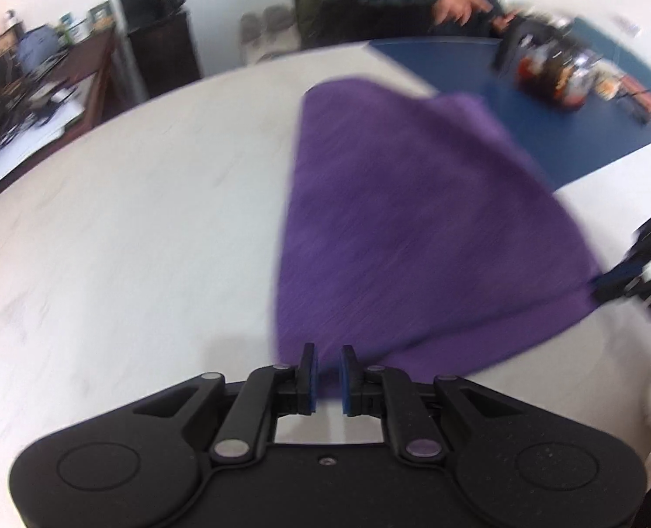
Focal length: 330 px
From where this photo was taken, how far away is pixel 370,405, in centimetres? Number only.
9.6
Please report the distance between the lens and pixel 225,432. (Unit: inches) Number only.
2.5
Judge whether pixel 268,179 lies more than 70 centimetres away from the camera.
no
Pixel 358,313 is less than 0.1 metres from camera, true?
no
